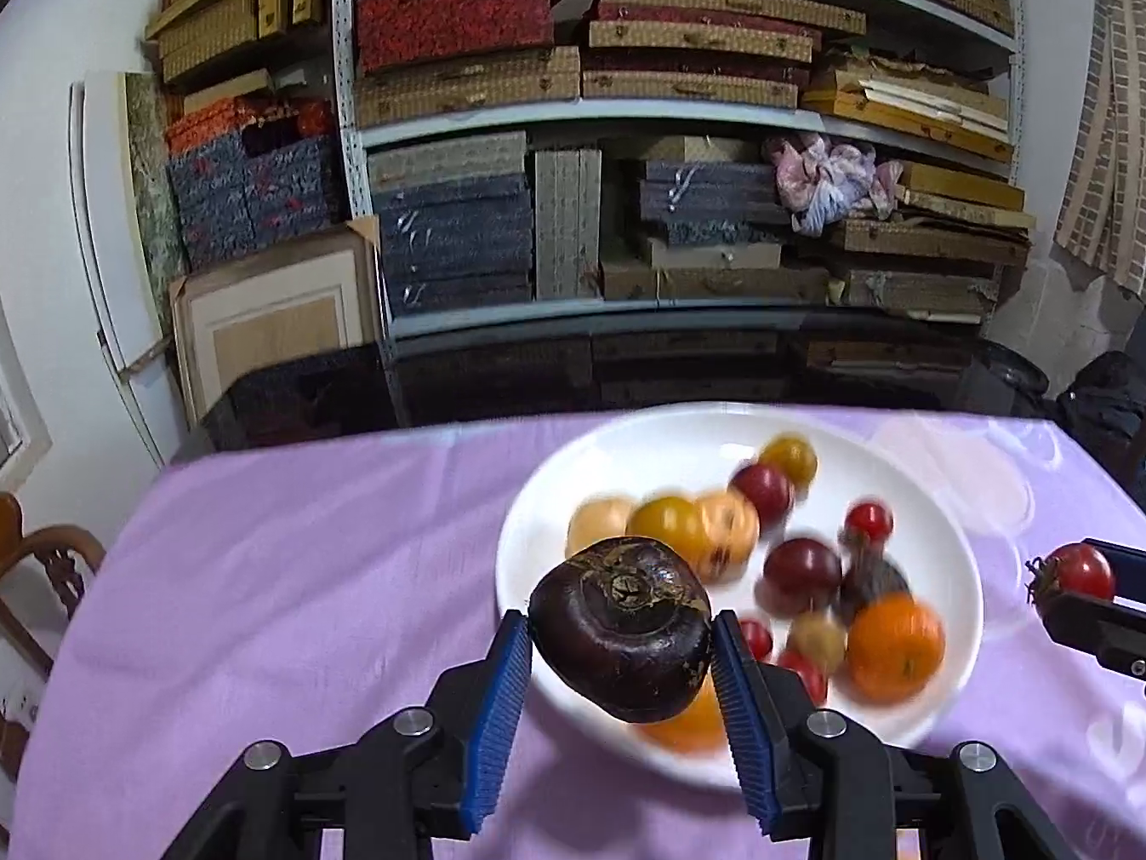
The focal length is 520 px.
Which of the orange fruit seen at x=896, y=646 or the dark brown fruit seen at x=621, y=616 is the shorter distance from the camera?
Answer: The dark brown fruit.
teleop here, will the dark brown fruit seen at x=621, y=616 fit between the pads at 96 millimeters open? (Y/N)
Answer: Y.
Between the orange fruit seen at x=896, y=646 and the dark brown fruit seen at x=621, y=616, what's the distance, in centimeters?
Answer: 14.5 centimeters.
